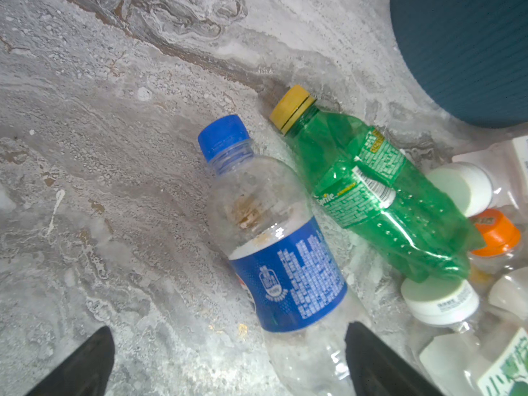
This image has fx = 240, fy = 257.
- When the wrist drifts right in the image from above the blue-labelled bottle at <287, 277>, is it going away from or toward the green bottle at <377, 201>?
= toward
- From the wrist camera's view, if the gripper slides right, is it moving away from or toward the green bottle at <377, 201>?
= toward
- A horizontal line sweeps up the photo from the bottom edge. Which of the green bottle at <377, 201> or the blue-labelled bottle at <287, 277> does it touch first?
= the blue-labelled bottle
